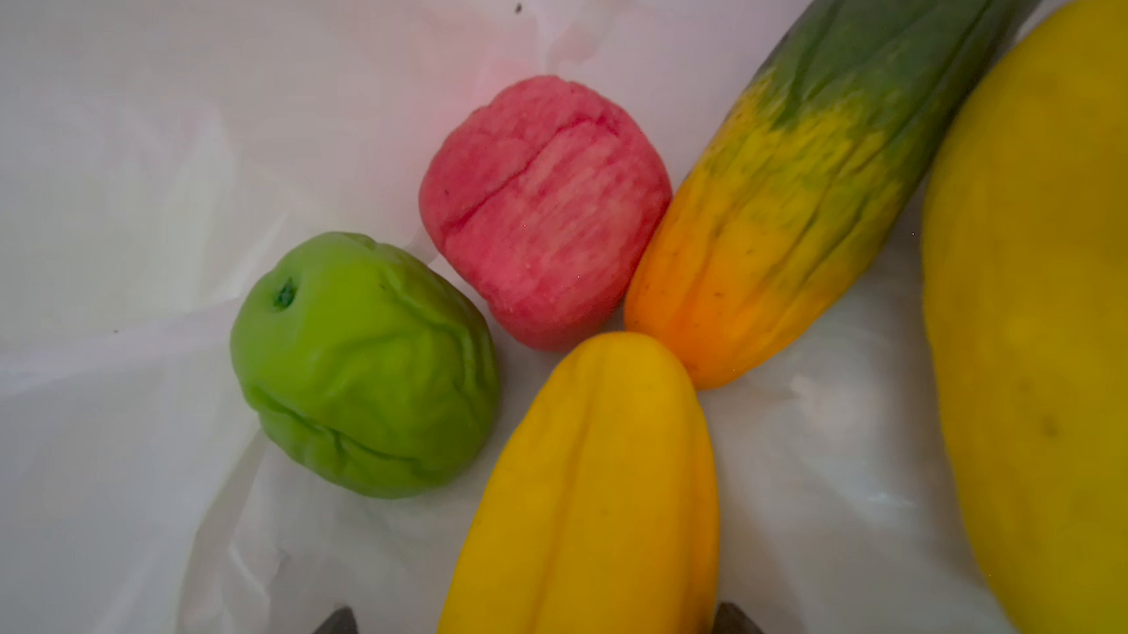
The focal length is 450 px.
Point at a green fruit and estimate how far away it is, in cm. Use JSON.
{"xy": [363, 365], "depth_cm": 11.5}
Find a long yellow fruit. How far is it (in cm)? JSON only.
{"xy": [581, 540], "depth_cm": 8.4}
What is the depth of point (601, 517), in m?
0.09
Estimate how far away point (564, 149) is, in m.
0.11
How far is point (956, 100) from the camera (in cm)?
9.2
